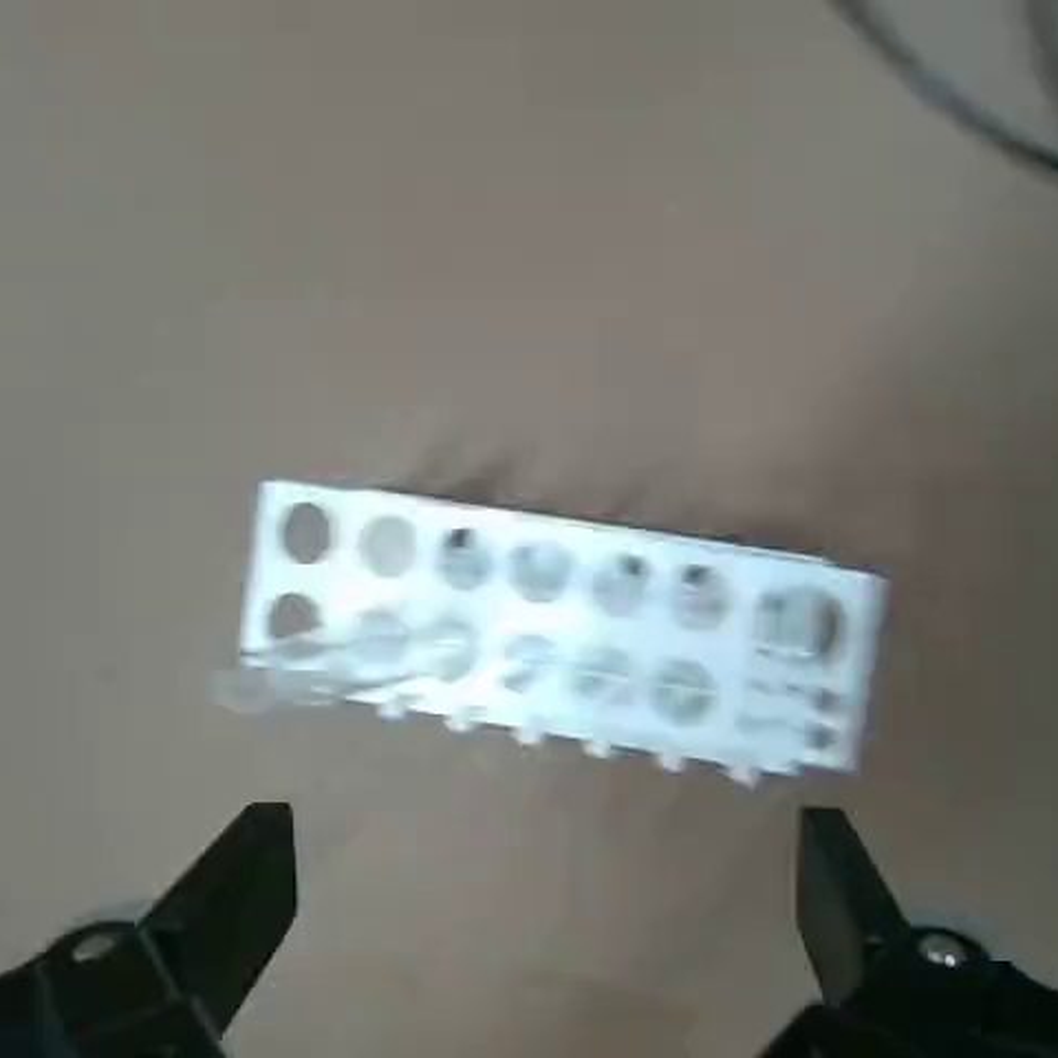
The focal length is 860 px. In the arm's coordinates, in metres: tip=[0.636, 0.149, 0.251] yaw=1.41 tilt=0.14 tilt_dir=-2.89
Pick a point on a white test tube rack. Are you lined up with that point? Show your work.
White test tube rack: pixel (560, 629)
Spot straight below the gripper: (605, 682)
Error right in the image: about -0.016 m
Error up in the image: about 0.020 m
Image right, in the arm's axes = (cos(yaw), sin(yaw)) = (cos(1.41), sin(1.41)) = (0.160, 0.987)
Image up, in the arm's axes = (-sin(yaw), cos(yaw)) = (-0.987, 0.160)
Move = error right * image right + error up * image up = -0.016 * (0.160, 0.987) + 0.020 * (-0.987, 0.160) = (-0.022, -0.013) m
New position = tip + move = (0.636, 0.149) + (-0.022, -0.013) = (0.614, 0.136) m
Length of the move = sqrt((-0.022)^2 + (-0.013)^2) = 0.026 m
Lined up (within 0.02 m)? 0.026 >= 0.02, so no
